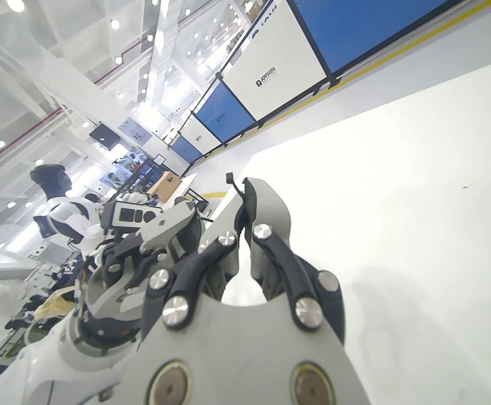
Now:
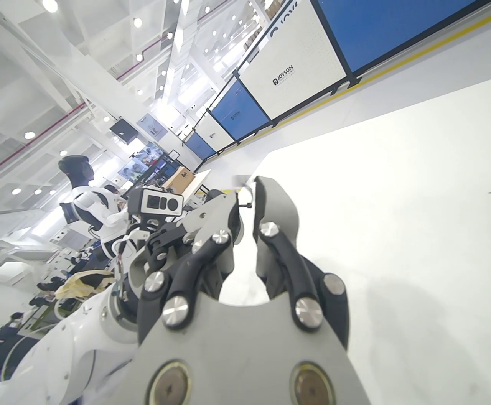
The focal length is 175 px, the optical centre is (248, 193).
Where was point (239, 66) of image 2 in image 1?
[222, 68]
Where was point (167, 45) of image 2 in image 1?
[147, 47]
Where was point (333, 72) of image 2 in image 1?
[314, 73]
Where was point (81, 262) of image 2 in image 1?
[64, 277]
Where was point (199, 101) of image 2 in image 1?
[183, 104]
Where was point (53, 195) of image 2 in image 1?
[29, 208]
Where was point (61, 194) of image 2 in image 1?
[38, 206]
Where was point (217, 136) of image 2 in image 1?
[203, 139]
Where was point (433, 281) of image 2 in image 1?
[421, 274]
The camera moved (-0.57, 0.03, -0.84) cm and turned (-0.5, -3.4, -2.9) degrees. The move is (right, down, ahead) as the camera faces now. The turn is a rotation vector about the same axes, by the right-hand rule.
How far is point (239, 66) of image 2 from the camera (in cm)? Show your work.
Match in image 1: (222, 68)
Lens distortion: small
Corrected for the turn = (222, 68) rotated by (0.5, 3.4, 2.9) degrees = (239, 66)
Shift in x = 239 - 239 = 0 px, too small to triangulate
Estimated depth ~ 254.1 cm
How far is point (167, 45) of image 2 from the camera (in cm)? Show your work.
Match in image 1: (147, 47)
Lens distortion: small
Corrected for the turn = (147, 47) rotated by (0.5, 3.4, 2.9) degrees = (167, 44)
Shift in y = 44 - 45 = -1 px, too small to triangulate
Estimated depth ~ 437.1 cm
